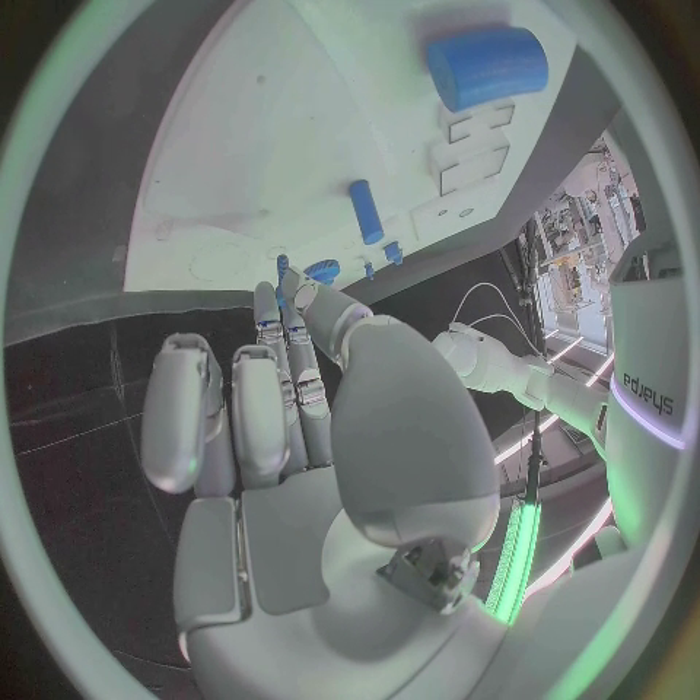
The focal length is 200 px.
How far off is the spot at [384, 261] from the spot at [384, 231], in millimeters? 130 millimetres
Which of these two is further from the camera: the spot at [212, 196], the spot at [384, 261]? The spot at [384, 261]
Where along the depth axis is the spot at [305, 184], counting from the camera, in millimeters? 129 millimetres
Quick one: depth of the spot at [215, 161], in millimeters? 81 millimetres
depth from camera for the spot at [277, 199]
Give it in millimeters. 133 millimetres
